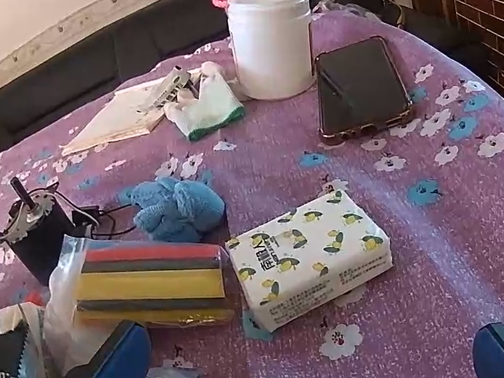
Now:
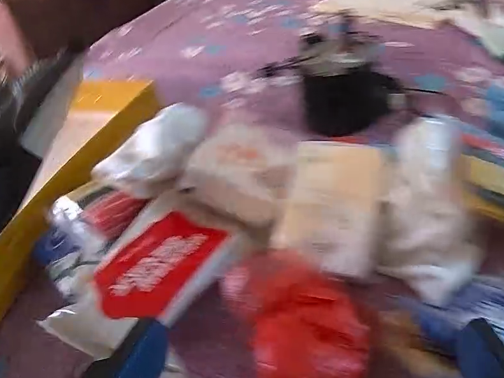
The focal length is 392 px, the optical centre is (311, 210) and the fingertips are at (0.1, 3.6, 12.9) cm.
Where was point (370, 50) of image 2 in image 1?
[45, 204]
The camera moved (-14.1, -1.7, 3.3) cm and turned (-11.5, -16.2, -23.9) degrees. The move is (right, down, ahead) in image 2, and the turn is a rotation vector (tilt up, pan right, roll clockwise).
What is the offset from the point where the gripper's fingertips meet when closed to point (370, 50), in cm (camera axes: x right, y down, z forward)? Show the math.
Same point in image 1: (45, 204)
Lens distortion: too large to triangulate
Estimated depth ≈ 25.6 cm
Right of the camera ≈ 4.1 cm
Down from the camera ≈ -11.2 cm
From the fingertips = (right, down, depth) − fingertips = (4.1, -11.2, 25.6) − (0.1, 3.6, 12.9) = (4.0, -14.8, 12.7) cm
Would the fingertips close on that exact spot? no
